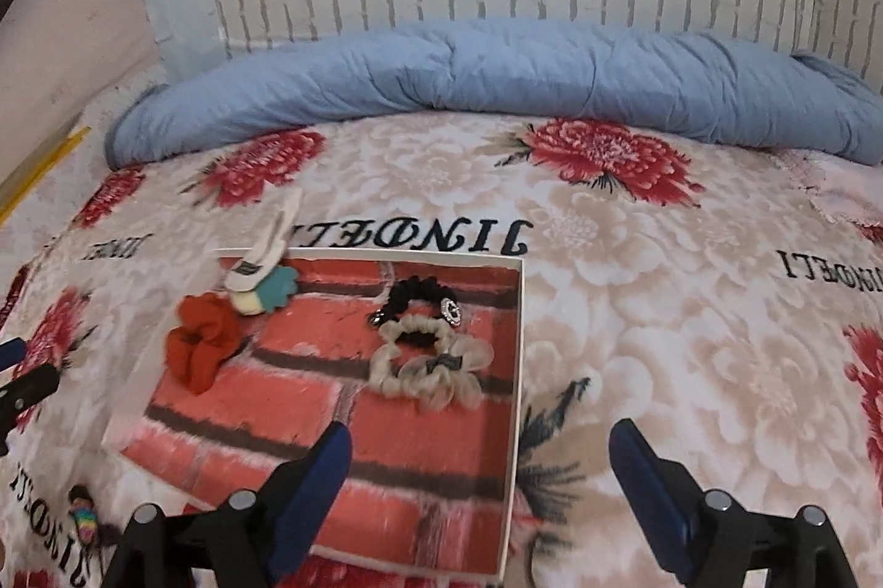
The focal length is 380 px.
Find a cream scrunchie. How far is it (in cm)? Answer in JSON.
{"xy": [445, 377], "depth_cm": 24.5}
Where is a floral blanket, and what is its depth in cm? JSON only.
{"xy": [783, 349], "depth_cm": 27.0}
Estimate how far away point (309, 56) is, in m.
0.584
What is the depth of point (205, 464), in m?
0.219
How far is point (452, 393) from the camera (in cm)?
24.8
